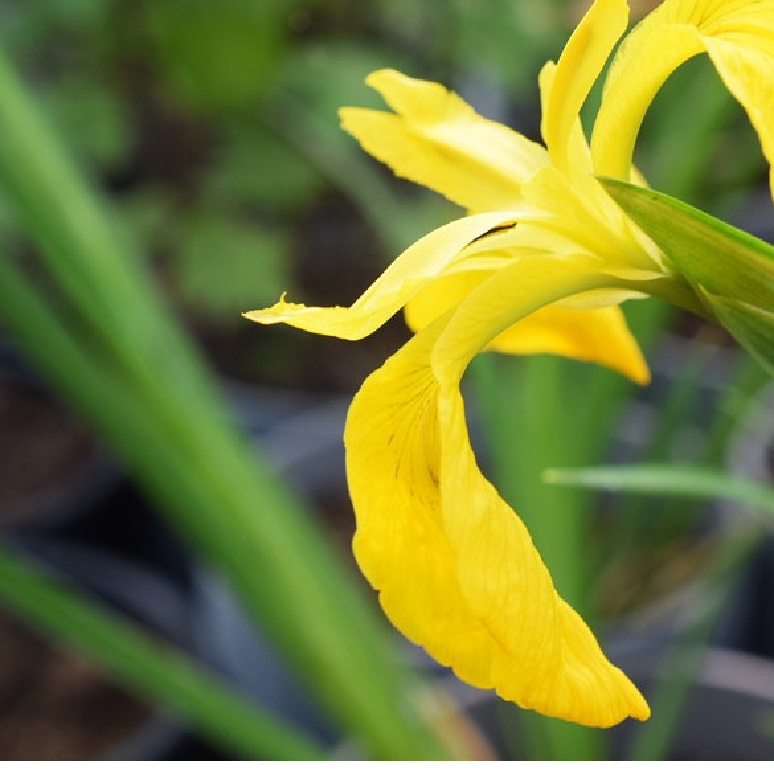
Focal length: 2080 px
The yellow iris flower sits 9.1 inches from the camera.
The drooping yellow petal located at <466, 520> lies at roughly 8.1 inches from the camera.
